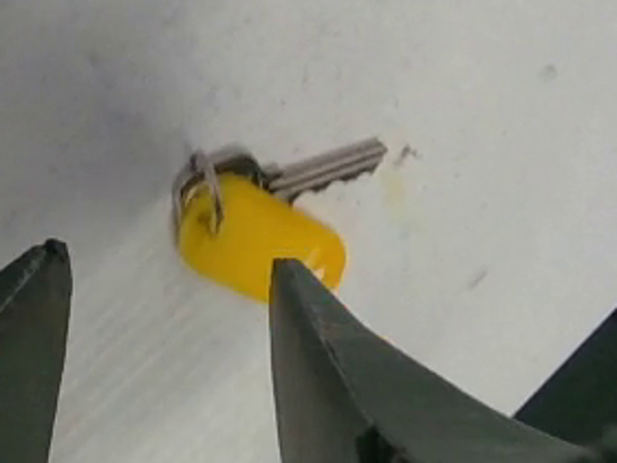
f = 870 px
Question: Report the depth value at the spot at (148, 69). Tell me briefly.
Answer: 162 millimetres, roughly.

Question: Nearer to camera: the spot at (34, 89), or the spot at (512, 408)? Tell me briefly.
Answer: The spot at (34, 89) is nearer.

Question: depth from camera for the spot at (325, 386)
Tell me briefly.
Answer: 93 millimetres from the camera.

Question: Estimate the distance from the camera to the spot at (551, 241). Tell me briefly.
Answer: Close to 253 millimetres.

